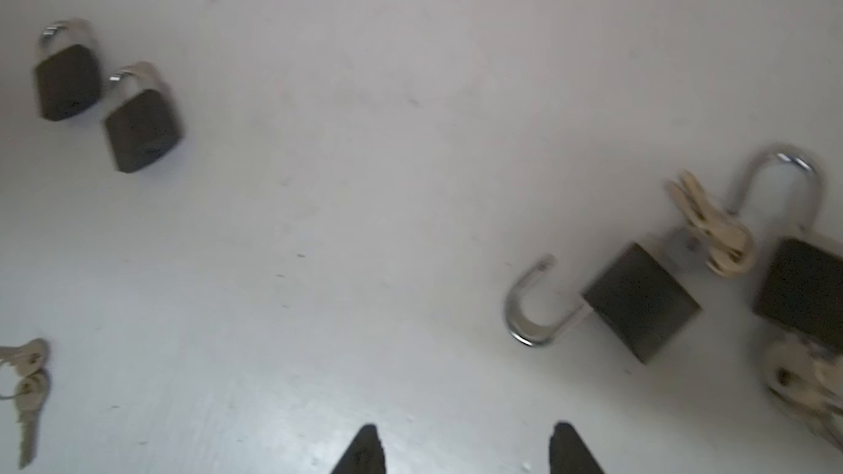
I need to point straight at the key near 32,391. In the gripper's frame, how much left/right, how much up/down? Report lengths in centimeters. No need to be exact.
You'd move 21 cm left and 8 cm down.
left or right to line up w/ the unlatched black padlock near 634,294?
Right.
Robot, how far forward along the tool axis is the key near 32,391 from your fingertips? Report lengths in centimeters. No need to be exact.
Roughly 9 cm ahead of the tips.
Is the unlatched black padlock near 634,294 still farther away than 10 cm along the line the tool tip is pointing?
no
